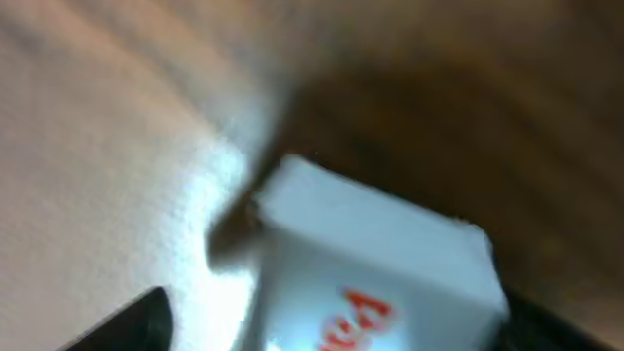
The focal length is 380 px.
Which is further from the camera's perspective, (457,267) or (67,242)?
(67,242)

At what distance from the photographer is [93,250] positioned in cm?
11.4

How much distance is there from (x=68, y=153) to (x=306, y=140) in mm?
68

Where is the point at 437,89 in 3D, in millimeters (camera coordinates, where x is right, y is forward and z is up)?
(27, 81, 19)

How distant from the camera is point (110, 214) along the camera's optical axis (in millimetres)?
109

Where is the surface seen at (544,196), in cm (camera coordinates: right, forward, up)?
(5.2, 8.4, -0.5)

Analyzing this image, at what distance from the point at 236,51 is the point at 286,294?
2.16 inches

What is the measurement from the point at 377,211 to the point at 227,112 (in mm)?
43

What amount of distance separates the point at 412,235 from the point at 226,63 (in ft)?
0.188

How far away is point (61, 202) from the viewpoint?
111 mm

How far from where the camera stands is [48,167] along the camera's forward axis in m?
0.108

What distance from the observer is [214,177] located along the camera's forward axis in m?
0.098

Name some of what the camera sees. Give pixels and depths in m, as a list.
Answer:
- box (375, 282): 0.071 m

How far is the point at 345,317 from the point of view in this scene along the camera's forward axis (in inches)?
2.95

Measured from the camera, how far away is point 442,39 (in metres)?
0.078

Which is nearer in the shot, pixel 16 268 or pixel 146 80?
pixel 146 80

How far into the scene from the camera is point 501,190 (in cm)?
8.5

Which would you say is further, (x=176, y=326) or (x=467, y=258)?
(x=176, y=326)
